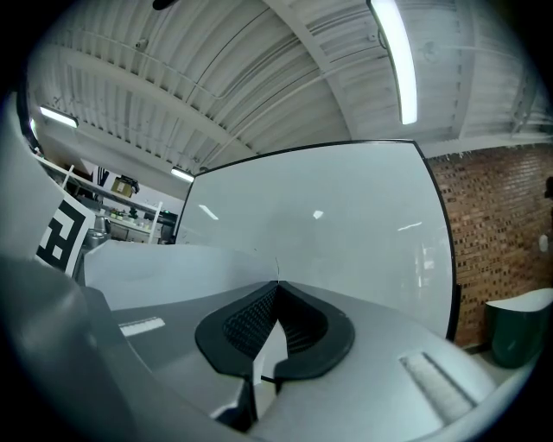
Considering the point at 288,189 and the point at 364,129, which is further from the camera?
the point at 364,129

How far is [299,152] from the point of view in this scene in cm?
50.1

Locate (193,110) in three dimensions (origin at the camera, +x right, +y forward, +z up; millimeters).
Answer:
(-1112, 1281, 1486)

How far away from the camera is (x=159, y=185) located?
2727 mm

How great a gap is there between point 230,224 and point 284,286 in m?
0.447

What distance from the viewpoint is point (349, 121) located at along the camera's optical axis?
46.32 inches

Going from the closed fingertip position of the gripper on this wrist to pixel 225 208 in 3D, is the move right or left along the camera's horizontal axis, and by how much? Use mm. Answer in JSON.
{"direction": "left", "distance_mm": 207}

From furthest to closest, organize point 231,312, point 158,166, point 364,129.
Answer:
point 158,166 > point 364,129 > point 231,312

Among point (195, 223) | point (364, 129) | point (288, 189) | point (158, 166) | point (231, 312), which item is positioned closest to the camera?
point (231, 312)

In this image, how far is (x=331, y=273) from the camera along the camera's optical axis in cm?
32.5

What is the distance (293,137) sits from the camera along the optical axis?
1.729 m

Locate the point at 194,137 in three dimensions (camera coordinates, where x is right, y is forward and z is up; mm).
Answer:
(-1366, 1773, 1394)

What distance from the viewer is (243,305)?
0.226 feet

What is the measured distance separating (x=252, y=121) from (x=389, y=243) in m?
1.676

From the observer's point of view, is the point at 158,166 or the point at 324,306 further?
the point at 158,166

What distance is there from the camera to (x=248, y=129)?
163.8cm

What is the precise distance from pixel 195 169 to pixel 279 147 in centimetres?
198.1

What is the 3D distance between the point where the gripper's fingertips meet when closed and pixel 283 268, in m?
0.286

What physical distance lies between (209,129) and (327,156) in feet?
6.254

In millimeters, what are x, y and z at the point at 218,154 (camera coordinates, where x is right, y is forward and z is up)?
(-1005, 2026, 1138)

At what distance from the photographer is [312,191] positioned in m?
0.423

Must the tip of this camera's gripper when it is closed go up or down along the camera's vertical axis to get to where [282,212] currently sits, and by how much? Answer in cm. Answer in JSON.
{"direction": "up", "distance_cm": 7.8}

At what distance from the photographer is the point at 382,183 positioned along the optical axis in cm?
34.3

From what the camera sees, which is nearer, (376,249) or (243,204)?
(376,249)

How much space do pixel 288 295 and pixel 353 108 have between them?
6.134 ft

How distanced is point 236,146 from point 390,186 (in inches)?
83.20

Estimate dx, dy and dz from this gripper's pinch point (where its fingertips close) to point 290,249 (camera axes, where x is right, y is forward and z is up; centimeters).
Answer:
(5.2, 28.1, -3.5)
